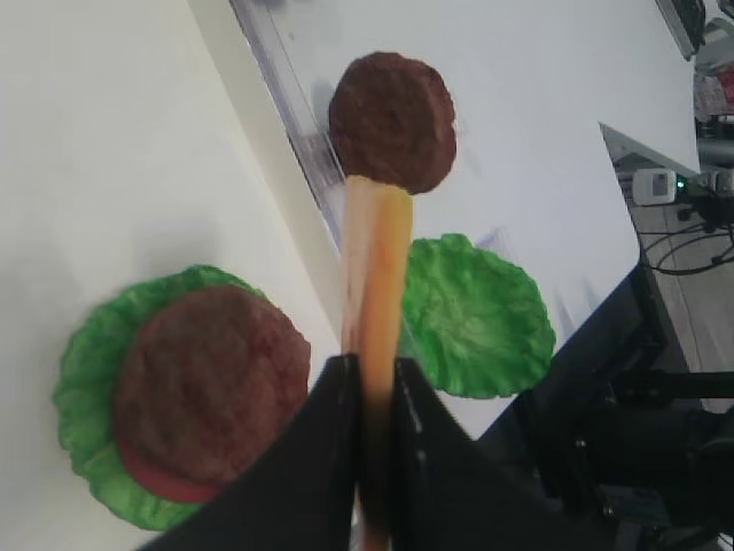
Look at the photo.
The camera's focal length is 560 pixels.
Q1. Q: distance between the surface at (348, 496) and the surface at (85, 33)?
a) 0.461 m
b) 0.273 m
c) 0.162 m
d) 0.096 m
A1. b)

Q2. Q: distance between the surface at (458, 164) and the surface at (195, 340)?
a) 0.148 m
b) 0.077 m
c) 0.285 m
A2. c)

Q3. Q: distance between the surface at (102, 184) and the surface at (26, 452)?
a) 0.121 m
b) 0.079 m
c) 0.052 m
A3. a)

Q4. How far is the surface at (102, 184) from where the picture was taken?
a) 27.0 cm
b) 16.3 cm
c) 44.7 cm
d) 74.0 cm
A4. a)

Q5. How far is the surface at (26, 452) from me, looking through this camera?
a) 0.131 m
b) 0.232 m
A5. b)

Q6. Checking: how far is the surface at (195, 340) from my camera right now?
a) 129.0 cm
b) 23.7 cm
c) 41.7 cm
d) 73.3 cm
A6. b)

